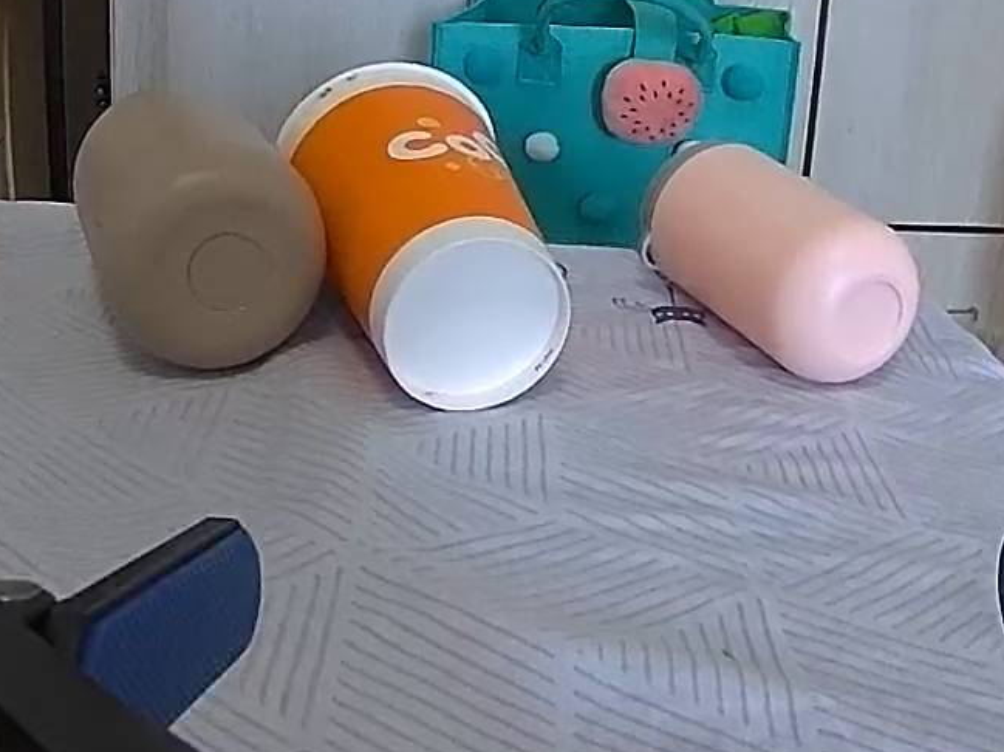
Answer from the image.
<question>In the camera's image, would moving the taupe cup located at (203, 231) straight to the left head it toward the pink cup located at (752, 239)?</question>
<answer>No.</answer>
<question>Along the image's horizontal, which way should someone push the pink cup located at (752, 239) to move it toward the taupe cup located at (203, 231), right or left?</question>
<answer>Left.</answer>
